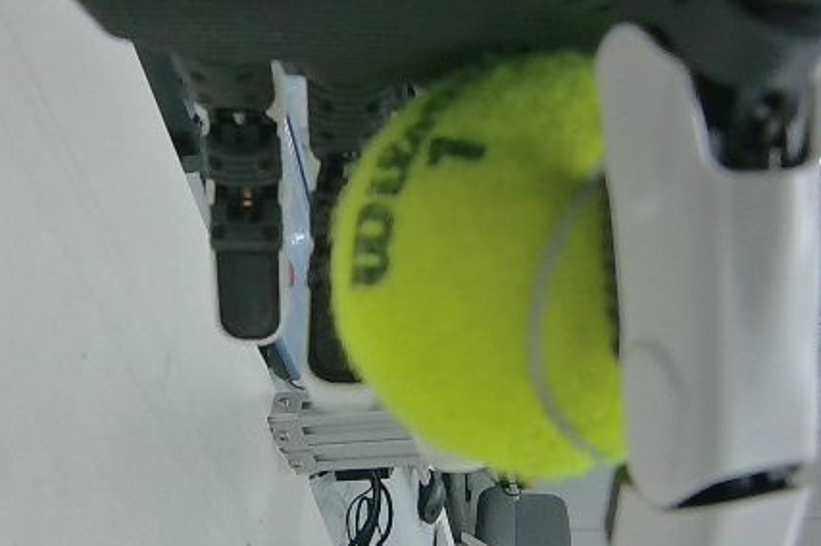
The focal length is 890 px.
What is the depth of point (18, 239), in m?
0.411
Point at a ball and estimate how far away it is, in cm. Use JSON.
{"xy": [473, 287], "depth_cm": 10.2}
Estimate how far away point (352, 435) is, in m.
0.667
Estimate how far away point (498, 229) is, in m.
0.100
